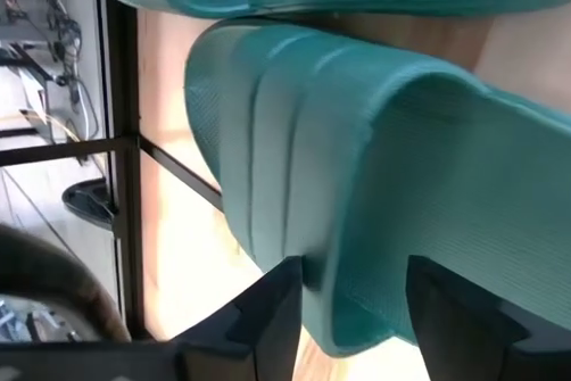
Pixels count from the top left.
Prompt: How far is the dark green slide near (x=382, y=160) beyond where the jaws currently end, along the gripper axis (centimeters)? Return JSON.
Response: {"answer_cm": 2.8}

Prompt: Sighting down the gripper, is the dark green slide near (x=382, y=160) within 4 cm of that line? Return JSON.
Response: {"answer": true}

